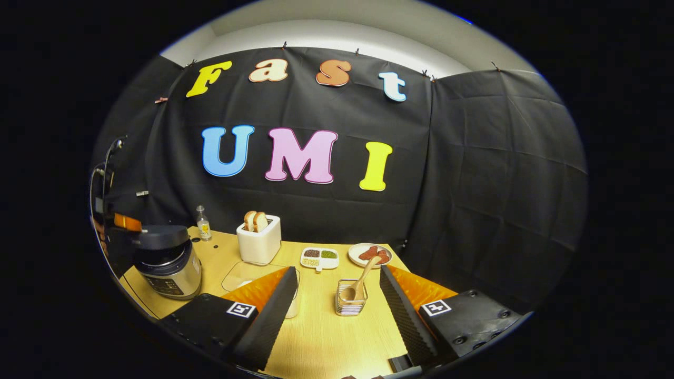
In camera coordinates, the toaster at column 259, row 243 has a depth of 54 cm.
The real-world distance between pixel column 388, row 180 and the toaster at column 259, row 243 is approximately 79 cm.
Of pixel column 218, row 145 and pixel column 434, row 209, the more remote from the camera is pixel column 434, row 209.
